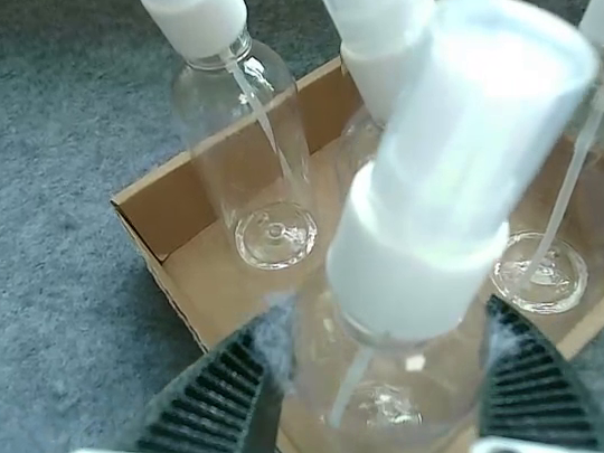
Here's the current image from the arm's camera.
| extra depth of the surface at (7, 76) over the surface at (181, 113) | 17 centimetres |
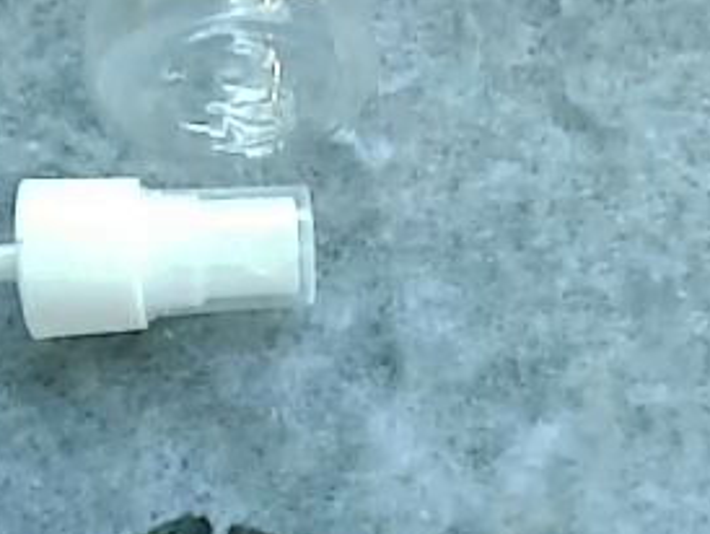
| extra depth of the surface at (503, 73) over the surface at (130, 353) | 3 centimetres |
